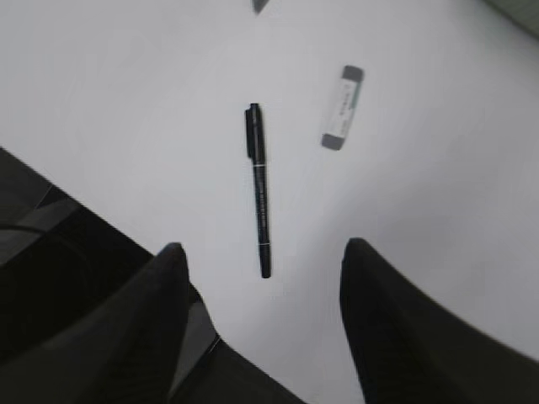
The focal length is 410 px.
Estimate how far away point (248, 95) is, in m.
0.322
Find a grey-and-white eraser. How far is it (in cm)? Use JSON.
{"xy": [333, 138], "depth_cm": 31.2}
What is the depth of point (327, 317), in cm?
32.4
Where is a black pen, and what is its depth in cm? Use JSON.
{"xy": [253, 115], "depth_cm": 31.4}
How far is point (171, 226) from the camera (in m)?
0.328
